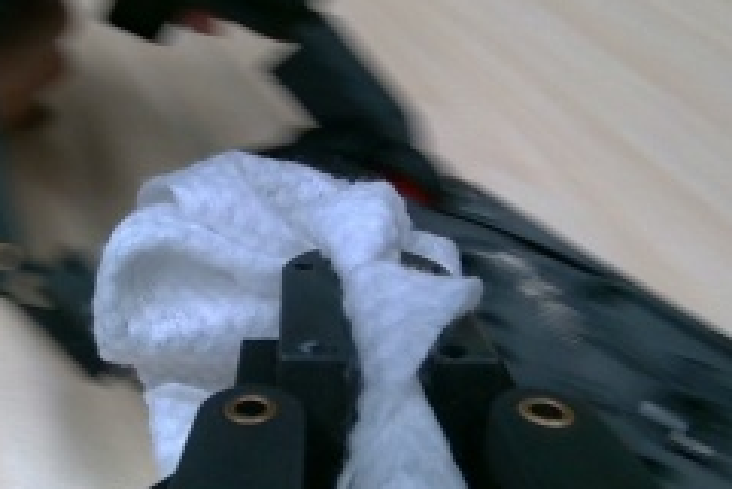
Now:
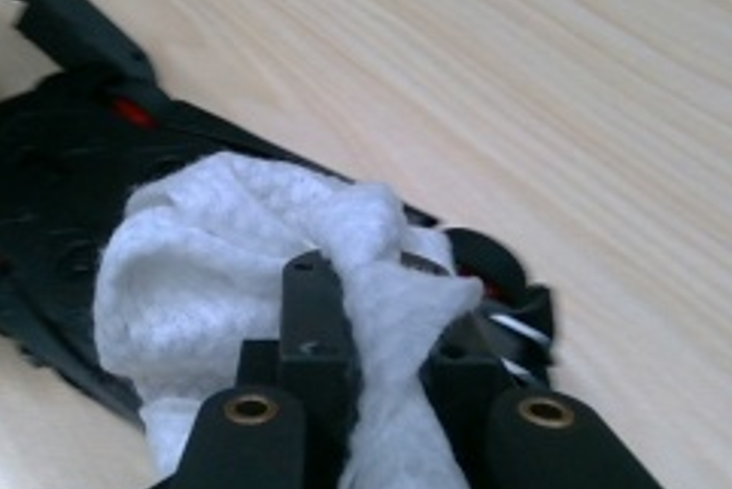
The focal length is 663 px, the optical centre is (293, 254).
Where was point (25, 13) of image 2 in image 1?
[289, 58]
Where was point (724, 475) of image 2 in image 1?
out of view
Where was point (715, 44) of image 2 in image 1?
out of view
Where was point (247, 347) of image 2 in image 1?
on the gripper
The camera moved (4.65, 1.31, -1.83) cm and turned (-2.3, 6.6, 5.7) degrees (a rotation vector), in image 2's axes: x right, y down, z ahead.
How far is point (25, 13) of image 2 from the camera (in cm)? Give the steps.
Match in image 1: (289, 58)
Lens distortion: small
Without the rotation = (289, 58) rotated by (2.3, -6.6, -5.7) degrees = (190, 32)
Shift in x = 190 − 25 = 165 px
Pixels from centre = 190 − 293 = -103 px
Depth = (focal length × move right − pixels from centre × move ahead) ÷ shift = (663 × 4.65 − (-103) × (-1.83)) ÷ 165 = (3082.95 − 188.49) ÷ 165 = 2894.46 ÷ 165 = 17.5 cm
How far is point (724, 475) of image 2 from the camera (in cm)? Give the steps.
Match in image 1: out of view, so can't triangulate
Depth ≈ 13.7 cm
